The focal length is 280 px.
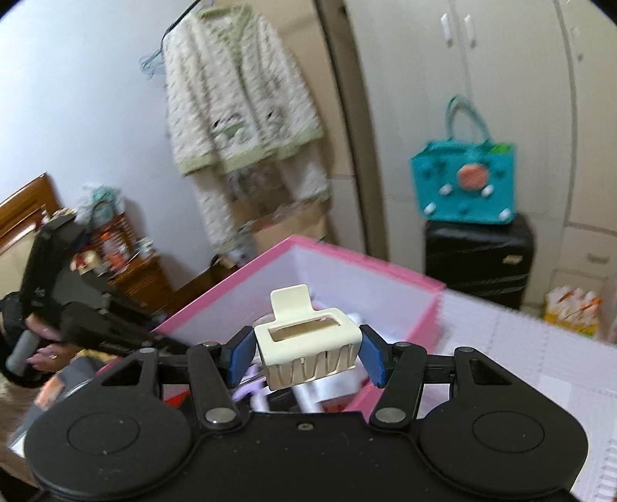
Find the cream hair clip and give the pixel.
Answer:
(308, 347)

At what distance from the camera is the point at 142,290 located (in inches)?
42.92

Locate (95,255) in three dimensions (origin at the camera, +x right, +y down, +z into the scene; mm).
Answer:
(-947, -58, 1049)

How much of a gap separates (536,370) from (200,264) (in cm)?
174.4

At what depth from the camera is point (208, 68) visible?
0.776m

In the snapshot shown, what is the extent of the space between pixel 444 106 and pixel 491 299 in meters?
0.632

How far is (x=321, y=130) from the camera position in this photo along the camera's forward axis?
106.3 centimetres

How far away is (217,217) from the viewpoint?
1049 millimetres

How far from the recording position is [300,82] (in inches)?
37.96

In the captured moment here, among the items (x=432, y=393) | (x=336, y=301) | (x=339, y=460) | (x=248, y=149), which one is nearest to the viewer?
(x=339, y=460)

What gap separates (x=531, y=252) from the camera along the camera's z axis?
2.049 ft

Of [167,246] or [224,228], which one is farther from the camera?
[167,246]

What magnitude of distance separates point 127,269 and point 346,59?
1.197m

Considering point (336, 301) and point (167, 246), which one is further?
point (167, 246)

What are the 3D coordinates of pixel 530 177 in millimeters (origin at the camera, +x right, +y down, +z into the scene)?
(733, -295, 679)

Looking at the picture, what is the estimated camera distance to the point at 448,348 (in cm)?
30.5

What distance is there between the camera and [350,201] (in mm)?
1315

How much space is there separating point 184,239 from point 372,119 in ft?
4.030
